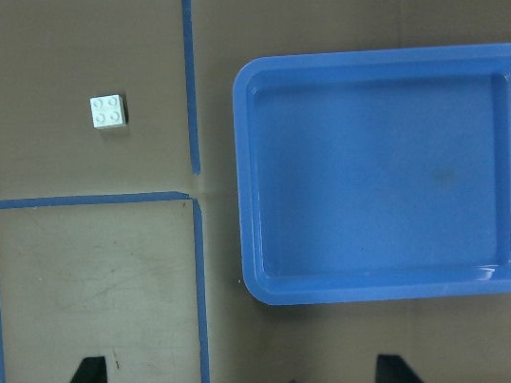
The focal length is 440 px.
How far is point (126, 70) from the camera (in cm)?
49.7
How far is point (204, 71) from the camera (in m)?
0.495
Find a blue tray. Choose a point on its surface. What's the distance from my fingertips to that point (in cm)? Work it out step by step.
Where the fingertips would meet: at (243, 360), depth ~ 16.0 cm
Blue tray: at (372, 153), depth ~ 49.6 cm
Forward = object depth - fingertip depth = 49.6 - 16.0 = 33.6 cm
Right of the fingertips ~ 17.1 cm
Down from the fingertips ~ -11.3 cm
Straight-line distance = sqrt(forward**2 + right**2 + down**2) = sqrt(33.6**2 + 17.1**2 + (-11.3)**2) = 39.4 cm
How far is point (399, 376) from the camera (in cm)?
12.8
